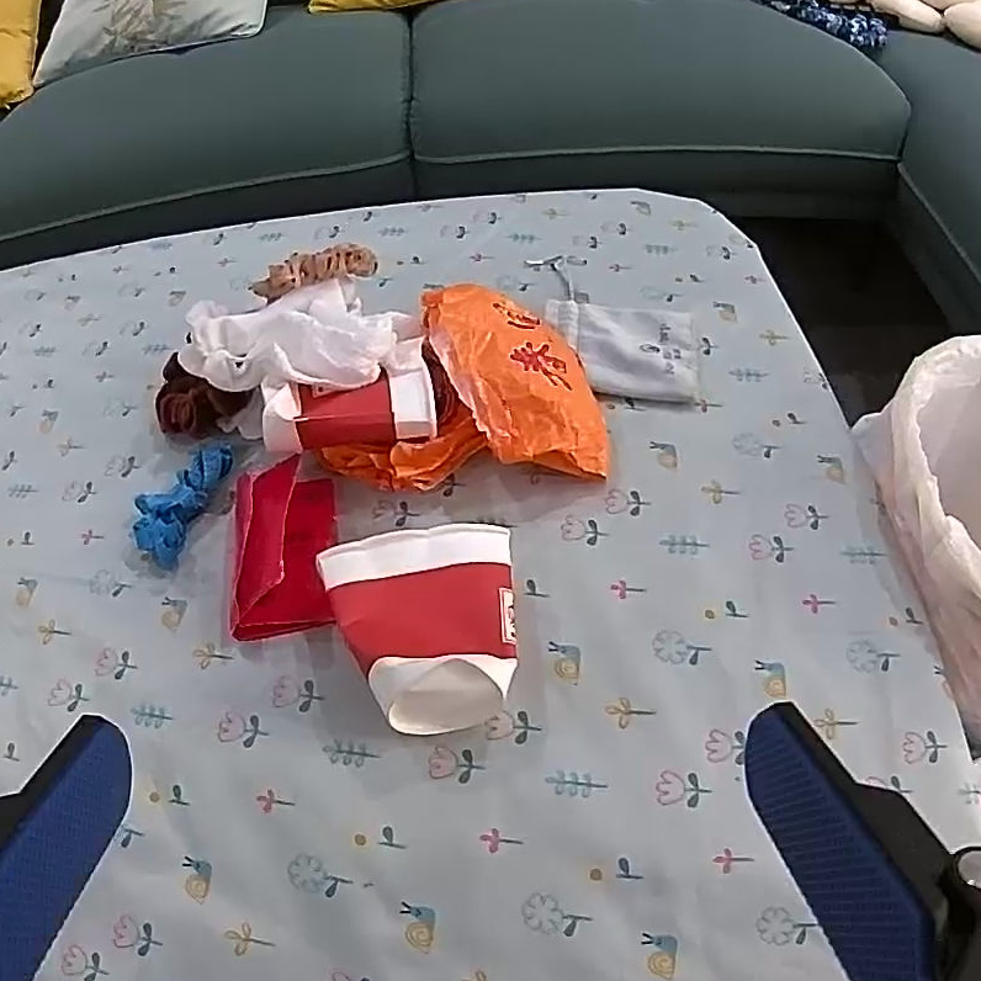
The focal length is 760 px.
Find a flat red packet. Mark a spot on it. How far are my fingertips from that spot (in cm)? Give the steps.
Where the fingertips would meet: at (429, 690), depth: about 13.1 cm
Flat red packet: at (279, 573), depth: about 33.3 cm
Forward = object depth - fingertip depth = 33.3 - 13.1 = 20.2 cm
Right of the fingertips: about -6.7 cm
Down from the fingertips: about 0.1 cm
Distance = sqrt(forward^2 + right^2 + down^2) = sqrt(20.2^2 + (-6.7)^2 + 0.1^2) = 21.3 cm
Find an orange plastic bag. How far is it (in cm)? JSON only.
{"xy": [529, 382], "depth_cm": 38.4}
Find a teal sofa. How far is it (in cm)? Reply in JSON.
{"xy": [553, 86], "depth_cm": 84.2}
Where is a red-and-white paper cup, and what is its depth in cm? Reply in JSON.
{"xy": [427, 624], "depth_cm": 31.7}
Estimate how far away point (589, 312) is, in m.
0.452
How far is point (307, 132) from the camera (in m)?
0.869
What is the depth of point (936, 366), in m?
0.386
